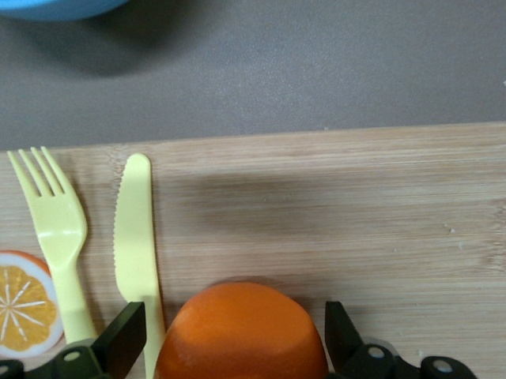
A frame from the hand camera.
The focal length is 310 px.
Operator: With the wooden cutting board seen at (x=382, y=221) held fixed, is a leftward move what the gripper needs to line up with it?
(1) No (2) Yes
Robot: 1
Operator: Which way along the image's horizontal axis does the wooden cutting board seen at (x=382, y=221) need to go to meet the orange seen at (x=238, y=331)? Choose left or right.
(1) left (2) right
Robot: 1
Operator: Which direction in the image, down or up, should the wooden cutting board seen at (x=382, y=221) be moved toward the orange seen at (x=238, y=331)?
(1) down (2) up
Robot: 1
